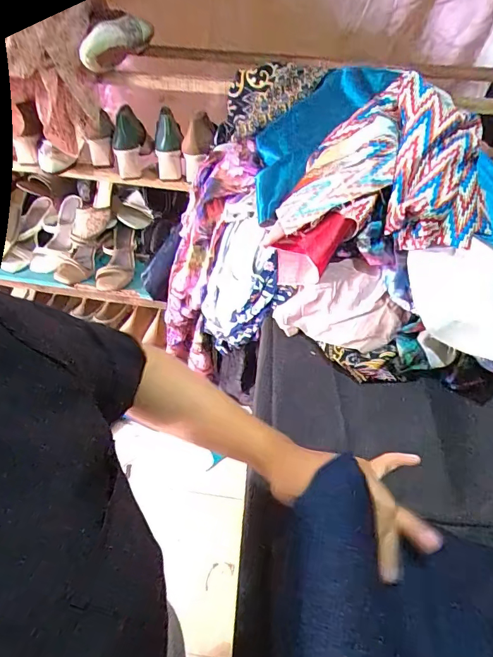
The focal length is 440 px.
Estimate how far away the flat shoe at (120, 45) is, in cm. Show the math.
Edge pixels: (80, 61), (150, 23)
Actual size across the line of sight: about 15.8 cm
Size in the image = sqrt((150 - 80)^2 + (61 - 23)^2) = 80 px
Distance from the camera = focal length * actual size / size in the image = 440 * 15.8 / 80 = 86.9 cm
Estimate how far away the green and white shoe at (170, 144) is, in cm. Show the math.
Edge pixels: (168, 107), (168, 181)
Actual size across the line of sight: about 16.3 cm
Size in the image = 181 - 107 = 74 px
Distance from the camera = focal length * actual size / size in the image = 440 * 16.3 / 74 = 96.9 cm
